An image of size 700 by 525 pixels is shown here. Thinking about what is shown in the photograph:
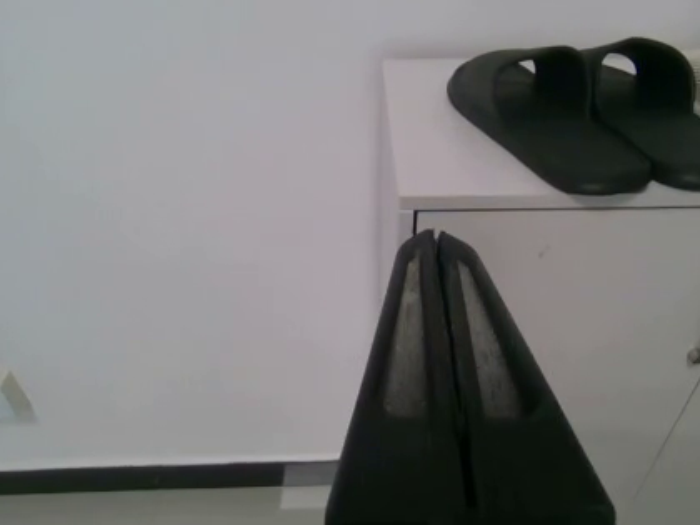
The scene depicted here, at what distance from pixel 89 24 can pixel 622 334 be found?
52.3cm

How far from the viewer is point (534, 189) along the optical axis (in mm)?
300

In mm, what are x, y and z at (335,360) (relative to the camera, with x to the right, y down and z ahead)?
(-21, 136, 747)

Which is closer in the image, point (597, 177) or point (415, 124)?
point (597, 177)

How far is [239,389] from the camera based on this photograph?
779mm

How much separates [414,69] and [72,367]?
596 mm

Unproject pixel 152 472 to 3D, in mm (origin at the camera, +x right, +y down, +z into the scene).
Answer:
(-317, 337, 875)

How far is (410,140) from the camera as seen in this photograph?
35.3cm

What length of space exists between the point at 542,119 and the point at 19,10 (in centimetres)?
46.3

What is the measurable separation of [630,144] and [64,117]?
20.25 inches

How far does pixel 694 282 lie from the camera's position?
0.34 m

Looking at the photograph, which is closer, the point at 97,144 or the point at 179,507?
the point at 97,144

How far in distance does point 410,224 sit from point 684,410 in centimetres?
31.0

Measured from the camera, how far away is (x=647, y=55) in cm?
37.1

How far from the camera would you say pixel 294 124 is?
55.8cm

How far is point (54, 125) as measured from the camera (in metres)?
0.56

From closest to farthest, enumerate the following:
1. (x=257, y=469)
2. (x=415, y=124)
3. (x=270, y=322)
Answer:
(x=415, y=124)
(x=270, y=322)
(x=257, y=469)

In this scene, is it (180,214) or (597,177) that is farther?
(180,214)

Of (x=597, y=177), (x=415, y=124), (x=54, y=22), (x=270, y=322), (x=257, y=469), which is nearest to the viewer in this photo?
(x=597, y=177)

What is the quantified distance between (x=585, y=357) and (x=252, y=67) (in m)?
0.40

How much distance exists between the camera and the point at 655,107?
367 mm

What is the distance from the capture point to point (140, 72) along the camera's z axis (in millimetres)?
529

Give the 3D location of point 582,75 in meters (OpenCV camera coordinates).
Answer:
(0.161, -0.130, 0.364)
